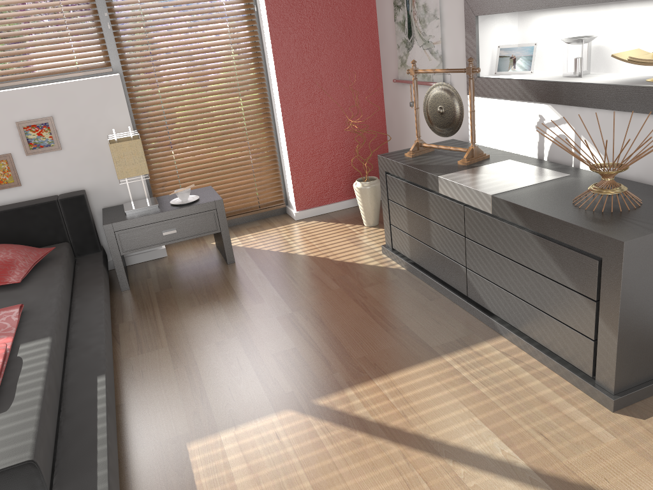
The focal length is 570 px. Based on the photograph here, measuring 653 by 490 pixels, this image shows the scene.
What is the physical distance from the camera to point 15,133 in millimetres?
3326

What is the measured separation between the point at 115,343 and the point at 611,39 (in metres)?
2.72

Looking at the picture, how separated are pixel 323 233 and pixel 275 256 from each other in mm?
455

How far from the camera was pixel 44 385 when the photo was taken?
1.93m

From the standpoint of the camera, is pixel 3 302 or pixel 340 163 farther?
pixel 340 163

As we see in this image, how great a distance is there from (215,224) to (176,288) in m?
0.45

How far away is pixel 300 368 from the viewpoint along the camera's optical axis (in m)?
2.38

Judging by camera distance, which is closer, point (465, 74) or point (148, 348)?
point (148, 348)

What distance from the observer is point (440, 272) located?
2839 mm

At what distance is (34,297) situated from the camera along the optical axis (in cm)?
265

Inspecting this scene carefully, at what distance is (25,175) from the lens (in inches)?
134

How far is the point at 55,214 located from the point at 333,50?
2.13 m

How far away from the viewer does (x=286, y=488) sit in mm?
1766

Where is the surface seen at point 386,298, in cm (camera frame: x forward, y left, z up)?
(288, -31, -27)

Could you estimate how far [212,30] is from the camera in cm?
386

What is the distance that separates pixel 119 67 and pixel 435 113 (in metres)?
2.13

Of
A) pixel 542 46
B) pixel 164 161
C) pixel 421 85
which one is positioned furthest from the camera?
pixel 164 161

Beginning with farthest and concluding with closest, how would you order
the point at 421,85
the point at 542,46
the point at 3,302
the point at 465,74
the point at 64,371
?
the point at 421,85
the point at 465,74
the point at 542,46
the point at 3,302
the point at 64,371

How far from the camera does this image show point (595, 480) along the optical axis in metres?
1.65

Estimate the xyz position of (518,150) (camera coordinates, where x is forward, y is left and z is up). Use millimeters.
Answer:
(2923, -994, 486)

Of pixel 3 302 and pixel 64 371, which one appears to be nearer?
pixel 64 371

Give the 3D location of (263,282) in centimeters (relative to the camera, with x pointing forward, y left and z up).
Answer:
(325, 36, -21)

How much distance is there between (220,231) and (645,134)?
232 cm
